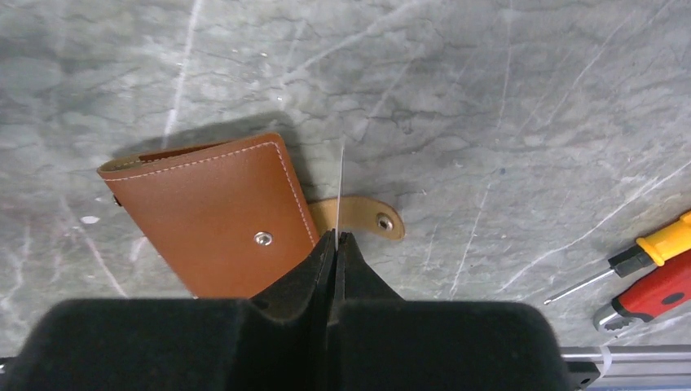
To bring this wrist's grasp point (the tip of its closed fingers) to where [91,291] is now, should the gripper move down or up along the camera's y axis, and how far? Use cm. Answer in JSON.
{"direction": "down", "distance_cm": 3.9}

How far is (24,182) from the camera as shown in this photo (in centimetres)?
15.8

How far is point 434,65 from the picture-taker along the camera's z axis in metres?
0.139

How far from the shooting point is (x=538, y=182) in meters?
0.181

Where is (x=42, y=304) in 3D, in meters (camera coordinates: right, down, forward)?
(-0.187, 0.067, 0.211)

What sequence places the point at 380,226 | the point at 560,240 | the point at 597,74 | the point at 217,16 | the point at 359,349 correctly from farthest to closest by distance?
the point at 560,240
the point at 380,226
the point at 597,74
the point at 217,16
the point at 359,349

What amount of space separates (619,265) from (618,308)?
60 mm

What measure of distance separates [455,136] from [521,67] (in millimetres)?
38

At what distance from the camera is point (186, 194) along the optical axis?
152mm

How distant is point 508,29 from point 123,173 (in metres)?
0.161

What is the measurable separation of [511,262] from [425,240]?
0.207 feet

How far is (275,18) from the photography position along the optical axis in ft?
0.408

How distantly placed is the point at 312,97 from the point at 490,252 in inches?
5.61

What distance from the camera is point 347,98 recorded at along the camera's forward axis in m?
0.145

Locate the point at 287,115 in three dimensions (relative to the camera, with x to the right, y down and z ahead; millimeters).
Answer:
(-27, -33, 148)

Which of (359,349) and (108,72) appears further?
(108,72)

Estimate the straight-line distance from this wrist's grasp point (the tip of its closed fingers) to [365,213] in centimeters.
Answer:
3.8

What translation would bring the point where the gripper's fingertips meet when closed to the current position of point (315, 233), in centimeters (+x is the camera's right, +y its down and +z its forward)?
(-1.3, 0.2, 3.2)

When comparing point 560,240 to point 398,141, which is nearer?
point 398,141

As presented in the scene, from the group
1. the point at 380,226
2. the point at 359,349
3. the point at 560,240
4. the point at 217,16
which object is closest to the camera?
the point at 359,349

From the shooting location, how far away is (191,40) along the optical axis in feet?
0.416

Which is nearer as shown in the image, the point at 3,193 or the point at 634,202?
the point at 3,193

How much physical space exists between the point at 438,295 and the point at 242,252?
133 mm

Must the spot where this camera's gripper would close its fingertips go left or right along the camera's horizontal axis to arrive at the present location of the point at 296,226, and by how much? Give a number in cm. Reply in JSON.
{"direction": "left", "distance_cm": 2.2}

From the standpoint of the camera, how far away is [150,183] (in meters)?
0.145

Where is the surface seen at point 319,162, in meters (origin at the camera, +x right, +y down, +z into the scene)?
(-0.015, -0.014, 0.163)

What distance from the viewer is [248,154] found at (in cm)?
14.7
